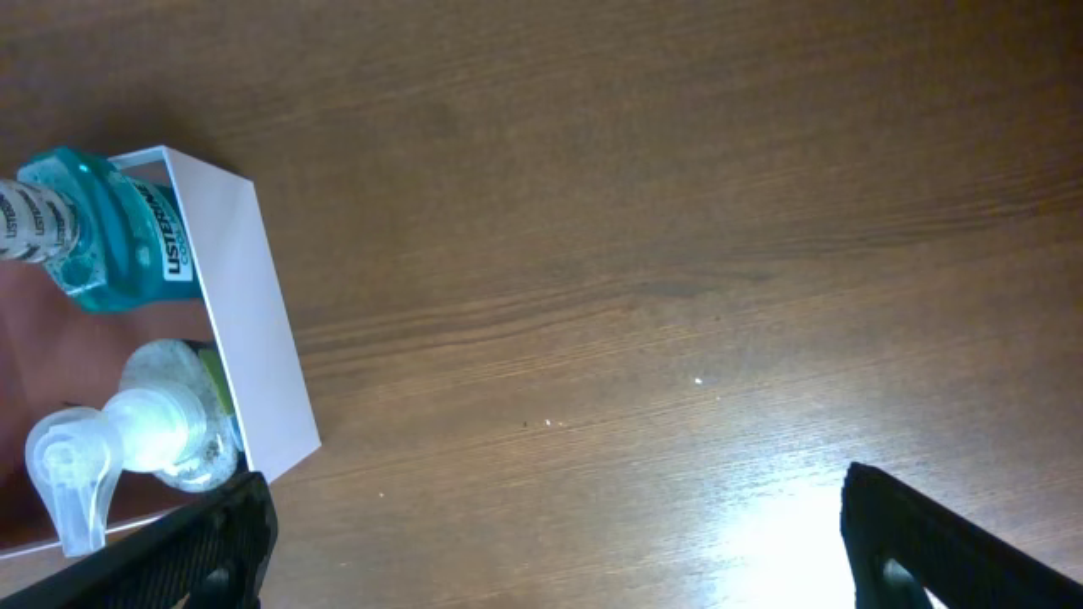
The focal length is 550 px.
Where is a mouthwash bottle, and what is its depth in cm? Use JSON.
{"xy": [92, 220], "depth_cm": 24.3}
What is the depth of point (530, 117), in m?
0.379
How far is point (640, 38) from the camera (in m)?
0.379
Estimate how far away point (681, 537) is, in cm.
38.7
